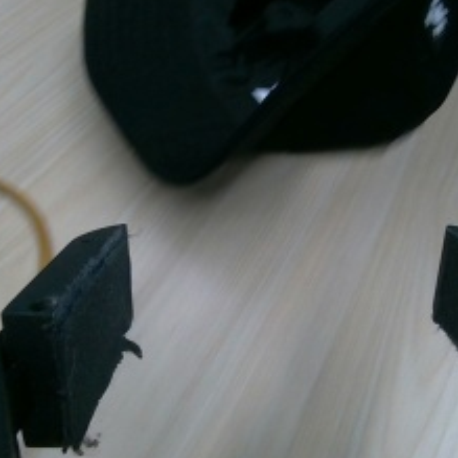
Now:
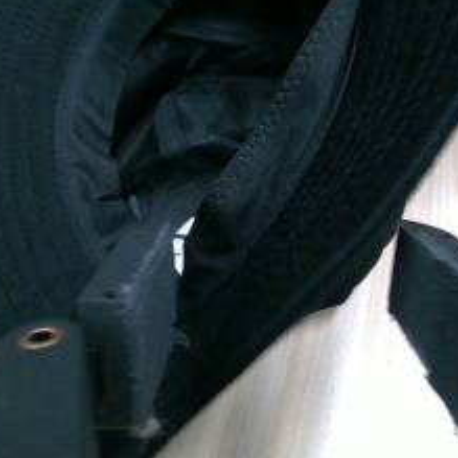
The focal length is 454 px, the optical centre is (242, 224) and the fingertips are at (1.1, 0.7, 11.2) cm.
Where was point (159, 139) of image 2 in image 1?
[269, 21]
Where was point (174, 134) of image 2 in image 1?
[280, 19]
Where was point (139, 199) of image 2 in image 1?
[244, 61]
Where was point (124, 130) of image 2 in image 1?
[242, 14]
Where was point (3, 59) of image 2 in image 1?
out of view
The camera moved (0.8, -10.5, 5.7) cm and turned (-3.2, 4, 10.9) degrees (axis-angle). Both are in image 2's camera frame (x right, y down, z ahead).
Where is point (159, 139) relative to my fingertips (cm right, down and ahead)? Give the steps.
In image 1: (269, 21)
Lens distortion: small
With the camera's turn undone = (269, 21) rotated by (3.2, -4, -10.9) degrees = (195, -9)
Parallax in y = -9 - 139 = -148 px
Pixels from centre = -9 - 224 = -233 px
Depth = (focal length * move down - pixels from centre * move ahead) / parallax = (454 * (-10.5) - (-233) * 5.7) / (-148) = (-4767 - (-1328.1)) / (-148) = -3438.9 / (-148) = 23.2 cm
Right of the camera = (x - centre x) * depth / focal length = (159 - 242) * 23.2 / 454 = -4.2 cm
Down from the camera = (y - centre y) * depth / focal length = (139 - 224) * 23.2 / 454 = -4.3 cm
Offset = (right, down, depth) - fingertips = (-4.2, -4.3, 23.2) - (1.1, 0.7, 11.2) = (-5.3, -5.0, 12.0) cm
Between the fingers? no
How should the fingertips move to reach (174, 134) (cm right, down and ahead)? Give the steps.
In image 1: (280, 19)
Lens distortion: small
With the camera's turn undone = (280, 19) rotated by (3.2, -4, -10.9) degrees = (206, -13)
Parallax in y = -13 - 134 = -147 px
Pixels from centre = -13 - 224 = -237 px
Depth = (focal length * move down - pixels from centre * move ahead) / parallax = (454 * (-10.5) - (-237) * 5.7) / (-147) = (-4767 - (-1350.9)) / (-147) = -3416.1 / (-147) = 23.2 cm
Right of the camera = (x - centre x) * depth / focal length = (174 - 242) * 23.2 / 454 = -3.5 cm
Down from the camera = (y - centre y) * depth / focal length = (134 - 224) * 23.2 / 454 = -4.6 cm
Offset = (right, down, depth) - fingertips = (-3.5, -4.6, 23.2) - (1.1, 0.7, 11.2) = (-4.6, -5.3, 12.0) cm
Between the fingers? no
